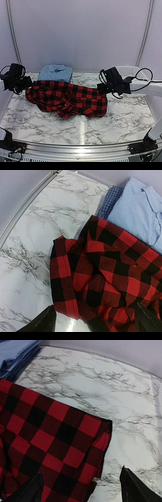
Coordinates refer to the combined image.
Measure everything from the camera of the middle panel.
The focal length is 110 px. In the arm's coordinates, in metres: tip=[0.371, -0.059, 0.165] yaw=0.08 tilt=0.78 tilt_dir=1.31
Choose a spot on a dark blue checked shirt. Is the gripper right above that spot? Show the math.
Dark blue checked shirt: at (109, 200)
Going straight down, the gripper lands at: (77, 299)
Error right in the picture ≈ 0.080 m
Error up in the picture ≈ 0.244 m
Picture right, in the arm's axes = (cos(yaw), sin(yaw)) = (cos(0.08), sin(0.08)) = (0.997, 0.080)
Picture up, in the arm's axes = (-sin(yaw), cos(yaw)) = (-0.080, 0.997)
Move = error right · picture right + error up · picture up = 0.080 · (0.997, 0.080) + 0.244 · (-0.080, 0.997) = (0.060, 0.250) m
Goal = tip + move = (0.371, -0.059) + (0.060, 0.250) = (0.431, 0.191) m
Distance to move = √(0.060² + 0.250²) = 0.257 m
Lined up (within 0.02 m)? 0.257 ≥ 0.02, so no
